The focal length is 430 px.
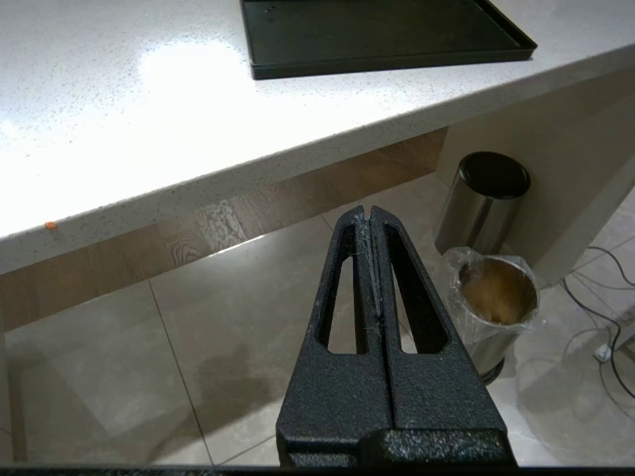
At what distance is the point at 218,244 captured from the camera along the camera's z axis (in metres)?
1.393

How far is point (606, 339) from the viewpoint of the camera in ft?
3.845

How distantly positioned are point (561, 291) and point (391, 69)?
1.086 meters

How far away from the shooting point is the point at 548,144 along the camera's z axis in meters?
1.133

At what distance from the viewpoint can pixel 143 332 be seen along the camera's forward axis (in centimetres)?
117.4

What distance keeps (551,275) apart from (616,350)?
0.860 feet

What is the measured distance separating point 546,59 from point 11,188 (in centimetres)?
58.3

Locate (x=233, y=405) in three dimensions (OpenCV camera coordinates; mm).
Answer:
(-206, 411, 1048)

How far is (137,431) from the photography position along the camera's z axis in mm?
1006

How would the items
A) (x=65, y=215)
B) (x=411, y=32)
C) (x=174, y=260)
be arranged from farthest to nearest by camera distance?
(x=174, y=260) > (x=411, y=32) > (x=65, y=215)

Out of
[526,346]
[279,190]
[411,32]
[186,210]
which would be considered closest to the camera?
[186,210]

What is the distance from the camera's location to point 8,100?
0.432 m

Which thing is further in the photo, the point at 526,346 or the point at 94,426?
the point at 526,346

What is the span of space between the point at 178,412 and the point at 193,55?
2.781ft

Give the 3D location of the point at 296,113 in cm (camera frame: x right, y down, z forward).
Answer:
(-2.1, -12.3, 43.1)

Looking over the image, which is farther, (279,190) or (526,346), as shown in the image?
(279,190)

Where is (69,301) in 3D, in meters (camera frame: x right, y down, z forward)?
(-0.707, 0.182, 1.242)

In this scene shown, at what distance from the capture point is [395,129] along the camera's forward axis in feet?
1.461

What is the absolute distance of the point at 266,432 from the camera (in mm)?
1012

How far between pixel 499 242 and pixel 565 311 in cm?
27.3

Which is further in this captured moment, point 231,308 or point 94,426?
point 231,308

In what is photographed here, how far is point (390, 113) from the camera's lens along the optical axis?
0.431 metres

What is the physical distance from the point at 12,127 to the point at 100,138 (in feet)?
0.276
